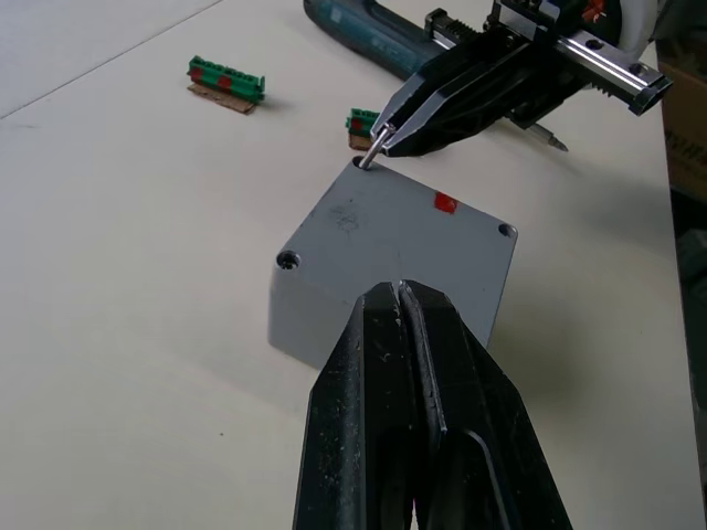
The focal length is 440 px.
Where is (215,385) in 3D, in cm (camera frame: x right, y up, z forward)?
(-5.5, -4.8, 17.4)

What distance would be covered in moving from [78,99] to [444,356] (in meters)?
0.281

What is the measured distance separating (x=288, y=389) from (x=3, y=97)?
234 millimetres

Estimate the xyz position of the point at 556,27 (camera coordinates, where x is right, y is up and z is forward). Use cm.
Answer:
(7.9, 9.3, 16.7)

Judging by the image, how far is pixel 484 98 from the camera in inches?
6.89

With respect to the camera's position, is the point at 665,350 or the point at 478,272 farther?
the point at 665,350

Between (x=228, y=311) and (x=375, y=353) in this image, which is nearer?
(x=375, y=353)

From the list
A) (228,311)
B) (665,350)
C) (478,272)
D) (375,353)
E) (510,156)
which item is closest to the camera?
(375,353)

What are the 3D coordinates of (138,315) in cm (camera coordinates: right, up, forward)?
(-9.2, -2.1, 18.5)

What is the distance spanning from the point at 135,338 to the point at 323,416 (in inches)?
5.71

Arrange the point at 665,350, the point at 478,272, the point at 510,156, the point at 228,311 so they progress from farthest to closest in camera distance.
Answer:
the point at 510,156
the point at 665,350
the point at 228,311
the point at 478,272

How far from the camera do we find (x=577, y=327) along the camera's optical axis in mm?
231

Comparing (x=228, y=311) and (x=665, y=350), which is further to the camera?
(x=665, y=350)

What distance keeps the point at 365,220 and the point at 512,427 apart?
0.358 feet

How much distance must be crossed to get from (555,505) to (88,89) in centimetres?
31.0

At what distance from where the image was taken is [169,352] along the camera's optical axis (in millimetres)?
178

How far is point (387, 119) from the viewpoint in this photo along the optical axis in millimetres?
177

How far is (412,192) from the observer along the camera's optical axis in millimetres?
170

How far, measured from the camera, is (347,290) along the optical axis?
147 mm

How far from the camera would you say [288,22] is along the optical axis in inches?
13.83

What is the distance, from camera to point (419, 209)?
167mm

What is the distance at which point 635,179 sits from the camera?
0.329m

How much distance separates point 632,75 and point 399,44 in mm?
191
